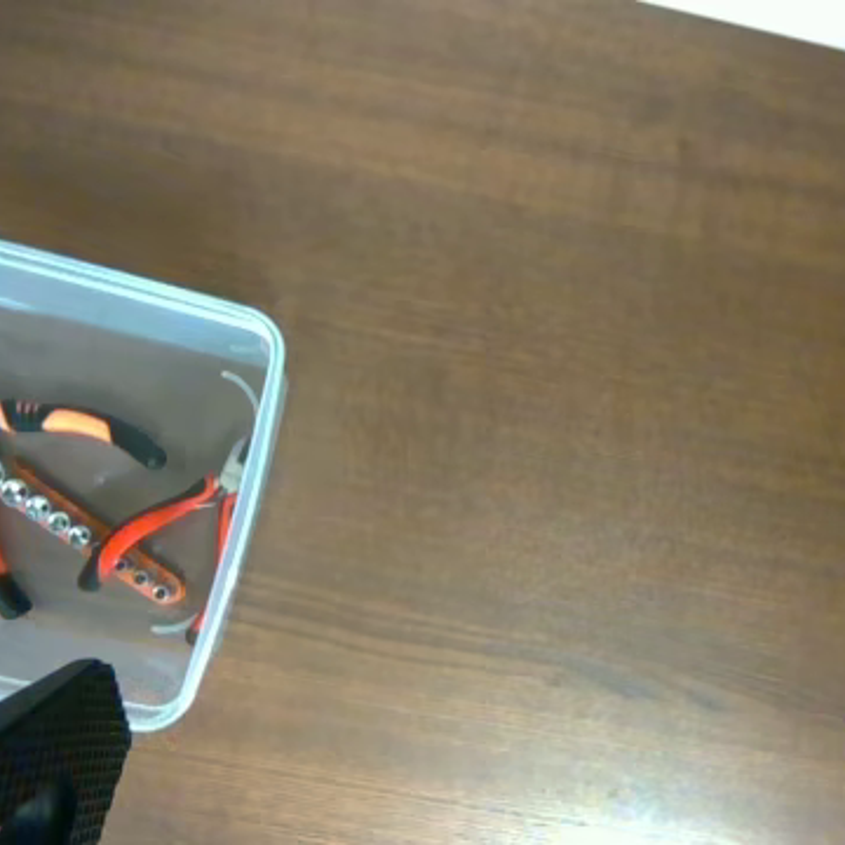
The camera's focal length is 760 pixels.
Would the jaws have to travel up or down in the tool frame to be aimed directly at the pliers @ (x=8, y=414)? down
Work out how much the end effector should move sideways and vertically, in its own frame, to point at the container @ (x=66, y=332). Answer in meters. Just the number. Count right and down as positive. [-0.232, 0.060]
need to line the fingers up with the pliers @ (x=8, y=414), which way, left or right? left
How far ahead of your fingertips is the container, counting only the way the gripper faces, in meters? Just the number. 0.331
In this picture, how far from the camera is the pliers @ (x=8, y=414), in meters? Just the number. 0.406
